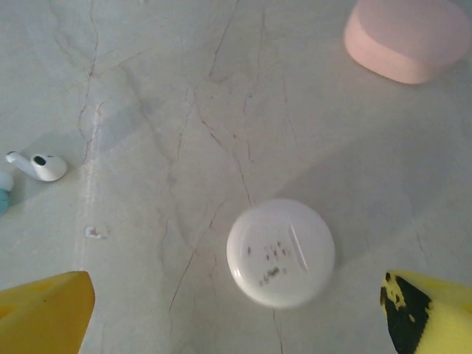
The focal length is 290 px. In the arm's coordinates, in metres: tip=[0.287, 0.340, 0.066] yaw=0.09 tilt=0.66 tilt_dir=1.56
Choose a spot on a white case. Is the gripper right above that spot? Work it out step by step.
White case: pixel (280, 251)
Where the gripper would land: (231, 273)
Error right in the image ≈ 0.022 m
Error up in the image ≈ 0.008 m
Image right, in the arm's axes = (cos(yaw), sin(yaw)) = (cos(0.09), sin(0.09)) = (0.996, 0.090)
Image up, in the arm's axes = (-sin(yaw), cos(yaw)) = (-0.090, 0.996)
Move = error right × image right + error up × image up = 0.022 × (0.996, 0.090) + 0.008 × (-0.090, 0.996) = (0.021, 0.010) m
Target = tip + move = (0.287, 0.340) + (0.021, 0.010) = (0.308, 0.350) m
Distance to move = √(0.021² + 0.010²) = 0.023 m
Lined up (within 0.02 m)? 0.023 ≥ 0.02, so no
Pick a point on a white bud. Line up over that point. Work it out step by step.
White bud: pixel (37, 166)
Where the gripper would land: (231, 273)
Error right in the image ≈ -0.095 m
Error up in the image ≈ 0.051 m
Image right, in the arm's axes = (cos(yaw), sin(yaw)) = (cos(0.09), sin(0.09)) = (0.996, 0.090)
Image up, in the arm's axes = (-sin(yaw), cos(yaw)) = (-0.090, 0.996)
Move = error right × image right + error up × image up = -0.095 × (0.996, 0.090) + 0.051 × (-0.090, 0.996) = (-0.099, 0.042) m
Target = tip + move = (0.287, 0.340) + (-0.099, 0.042) = (0.188, 0.382) m
Distance to move = √((-0.099)² + 0.042²) = 0.108 m
Lined up already (within 0.02 m)? 0.108 ≥ 0.02, so no
